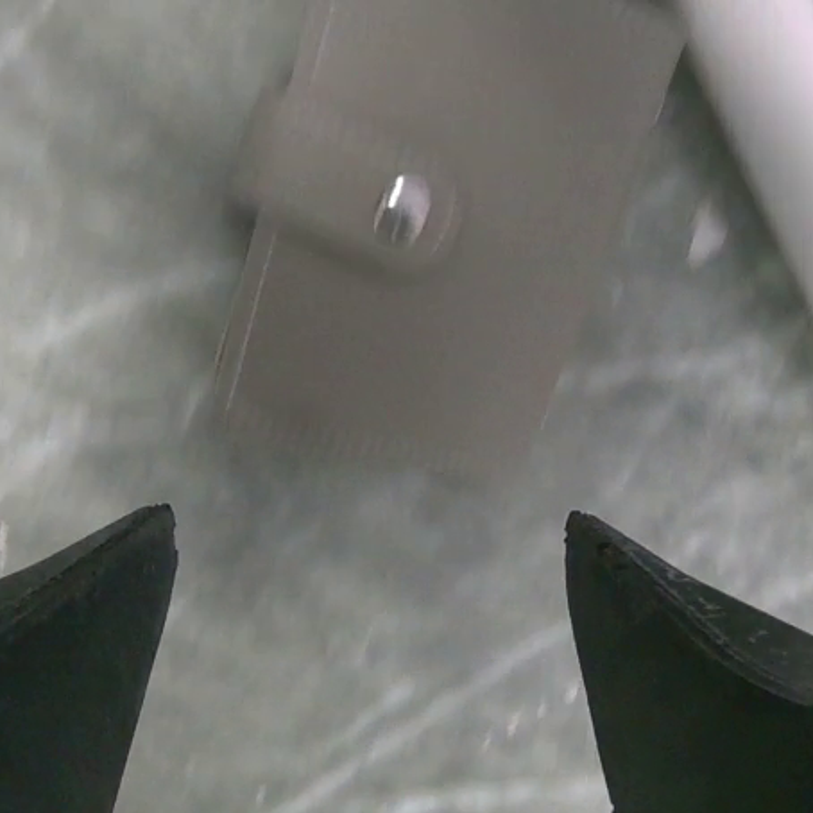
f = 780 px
1. How far am I from the card holder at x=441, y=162, measured at the fingertips? Tell me briefly.
The card holder is 74mm away.
